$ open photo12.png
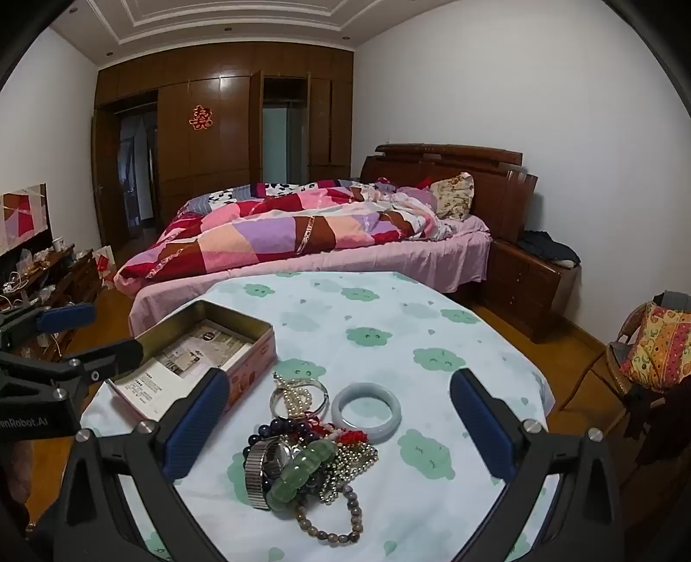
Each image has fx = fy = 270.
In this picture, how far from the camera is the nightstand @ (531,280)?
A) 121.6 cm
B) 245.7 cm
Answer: A
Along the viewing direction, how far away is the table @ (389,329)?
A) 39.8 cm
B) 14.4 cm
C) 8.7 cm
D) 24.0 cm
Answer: A
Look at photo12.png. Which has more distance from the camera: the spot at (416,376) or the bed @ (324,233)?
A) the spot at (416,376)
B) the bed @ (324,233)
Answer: B
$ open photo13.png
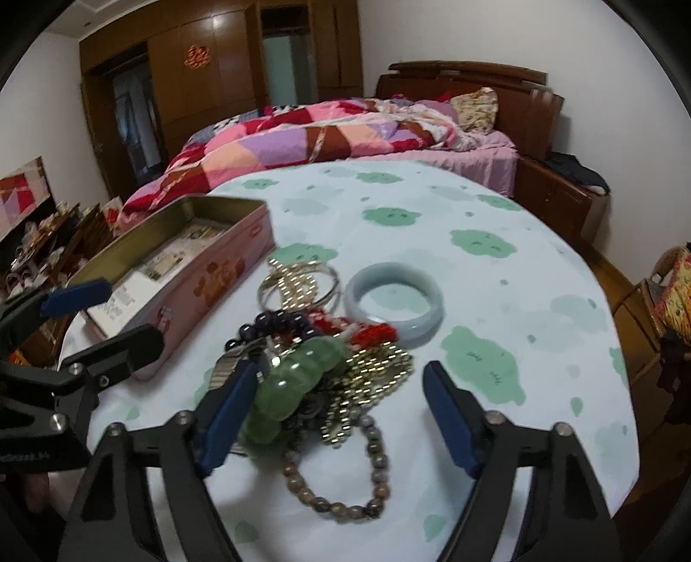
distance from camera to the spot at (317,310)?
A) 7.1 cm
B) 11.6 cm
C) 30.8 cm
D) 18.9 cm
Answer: D
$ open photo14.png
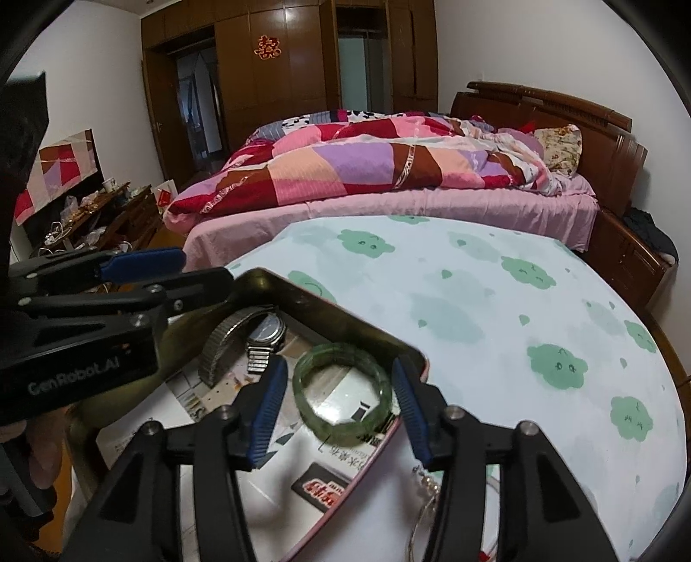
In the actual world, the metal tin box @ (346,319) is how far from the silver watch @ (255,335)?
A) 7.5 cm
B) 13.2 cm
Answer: A
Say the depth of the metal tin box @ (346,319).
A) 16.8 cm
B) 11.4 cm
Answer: A
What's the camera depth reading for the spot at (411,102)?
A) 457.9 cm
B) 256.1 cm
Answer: B
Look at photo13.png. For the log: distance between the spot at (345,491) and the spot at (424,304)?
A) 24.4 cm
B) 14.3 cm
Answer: B
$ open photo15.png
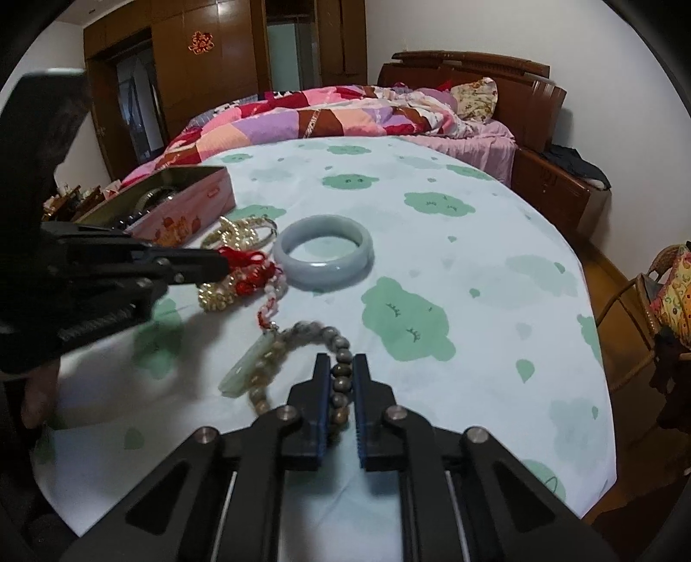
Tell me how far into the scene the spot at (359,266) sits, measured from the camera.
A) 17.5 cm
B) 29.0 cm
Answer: A
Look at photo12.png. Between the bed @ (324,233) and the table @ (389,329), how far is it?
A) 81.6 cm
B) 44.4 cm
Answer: A
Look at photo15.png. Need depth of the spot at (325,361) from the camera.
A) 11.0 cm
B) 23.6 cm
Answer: A
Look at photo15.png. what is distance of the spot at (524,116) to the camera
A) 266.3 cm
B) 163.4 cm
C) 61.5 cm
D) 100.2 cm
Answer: D
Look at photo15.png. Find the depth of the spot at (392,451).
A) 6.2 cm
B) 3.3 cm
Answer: A
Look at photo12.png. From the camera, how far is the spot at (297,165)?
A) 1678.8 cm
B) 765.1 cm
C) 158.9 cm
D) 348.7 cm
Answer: D
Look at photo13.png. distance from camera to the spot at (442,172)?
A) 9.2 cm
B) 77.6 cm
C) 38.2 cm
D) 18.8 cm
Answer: C
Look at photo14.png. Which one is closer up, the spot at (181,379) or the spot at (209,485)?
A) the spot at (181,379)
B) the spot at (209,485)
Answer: B
